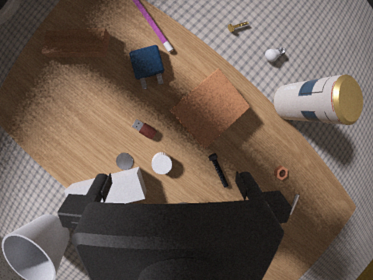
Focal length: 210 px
Question: Nearer to camera: the can at x=321, y=100, or the plug at x=144, y=129?
Answer: can

Question: what depth is the cap at x=162, y=163 at
Give it in centimeters. Leave out the unit.
Answer: 27.5

Question: how far is the block at x=121, y=188 from the spot at pixel x=228, y=133 in real life
Give it in centimeters. Leave out the unit.
Answer: 16.6

Question: Please tell me the depth of the charger at x=147, y=63 as seen from the camera. Give it in centimeters. Leave out the unit.
Answer: 25.7

Question: What's the distance from my viewpoint to the coin at x=124, y=161 in centimeters? Leave out the unit.
Answer: 28.5

Question: Tell me if the bolt at x=218, y=169 is beyond 20 centimetres from the camera. True or false?
Answer: true

Question: Estimate the real-world distance between the cap at x=162, y=163 and the plug at x=144, y=129. Give it in centimeters. Leave out the unit.
Answer: 5.0

